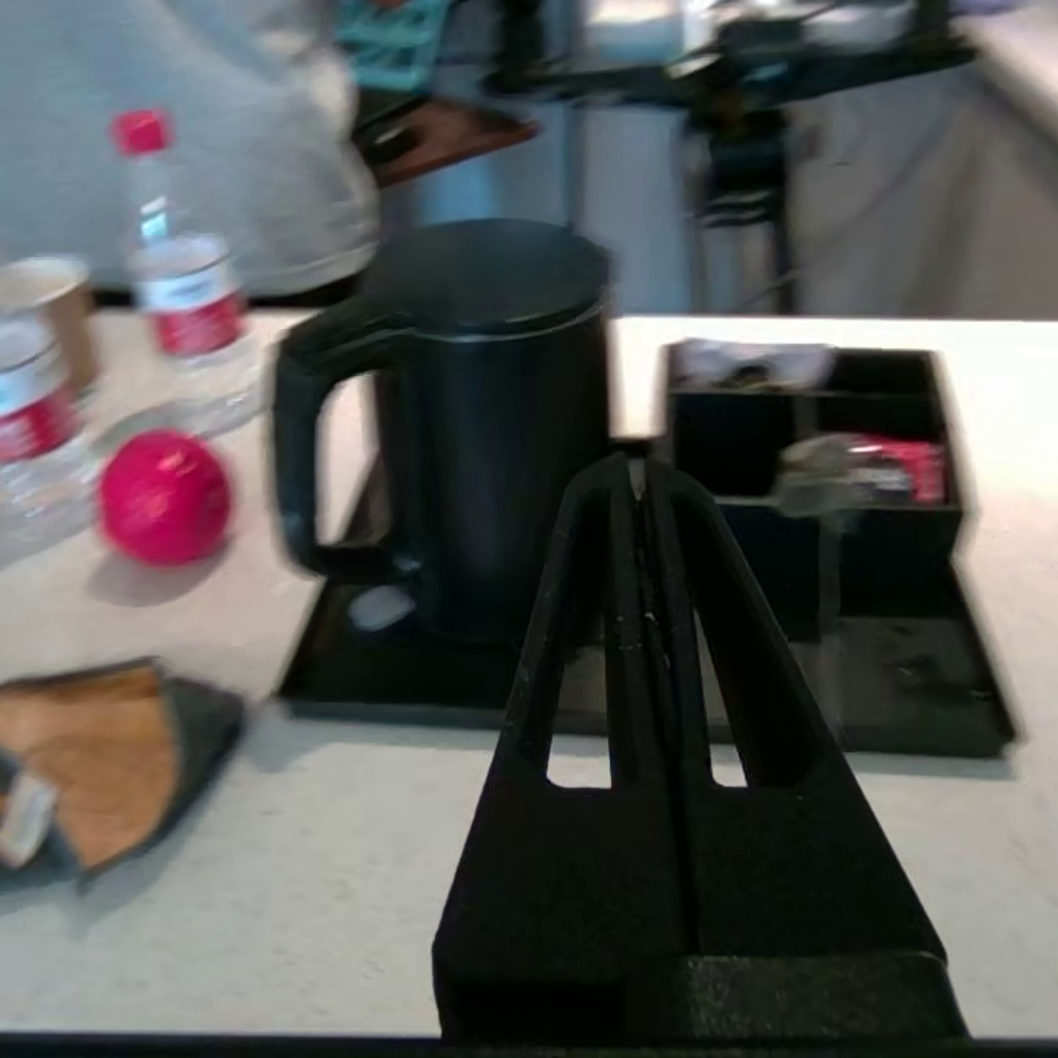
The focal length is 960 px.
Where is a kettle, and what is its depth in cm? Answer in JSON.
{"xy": [495, 428], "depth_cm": 43.6}
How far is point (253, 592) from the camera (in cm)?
55.2
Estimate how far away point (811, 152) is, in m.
1.765
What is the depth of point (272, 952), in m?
0.389
